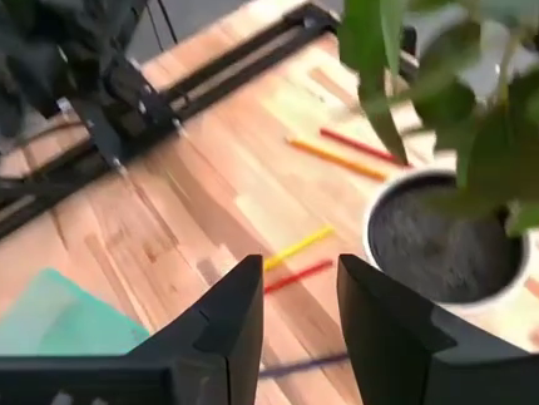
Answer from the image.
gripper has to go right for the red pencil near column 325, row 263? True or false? True.
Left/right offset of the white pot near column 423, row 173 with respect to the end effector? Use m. right: 0.129
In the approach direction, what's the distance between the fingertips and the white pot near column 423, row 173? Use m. 0.256
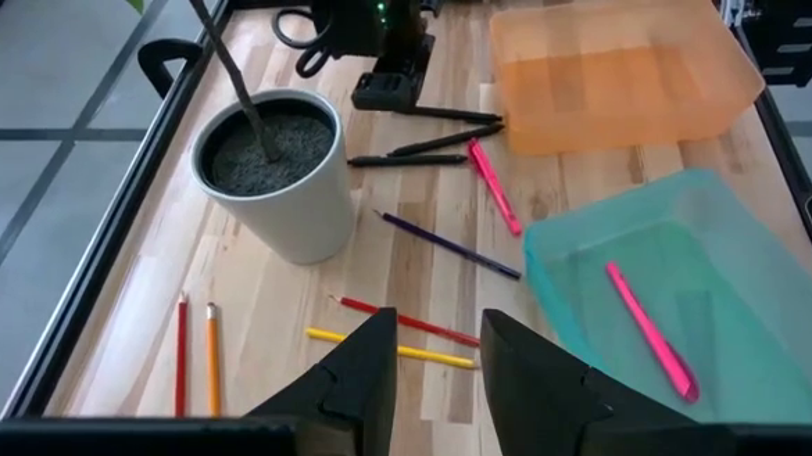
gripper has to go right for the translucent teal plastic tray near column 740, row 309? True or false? True.
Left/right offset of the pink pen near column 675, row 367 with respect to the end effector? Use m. right: 0.216
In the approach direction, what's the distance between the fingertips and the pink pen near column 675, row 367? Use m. 0.224
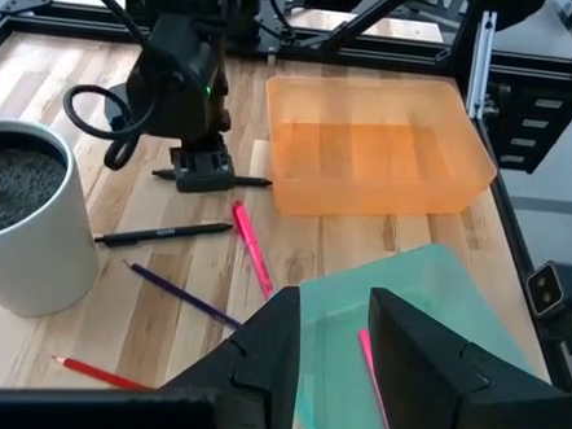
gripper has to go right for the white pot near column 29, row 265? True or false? False.
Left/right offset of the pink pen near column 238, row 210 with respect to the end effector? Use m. left: 0.085
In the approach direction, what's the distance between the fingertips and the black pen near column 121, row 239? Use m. 0.320
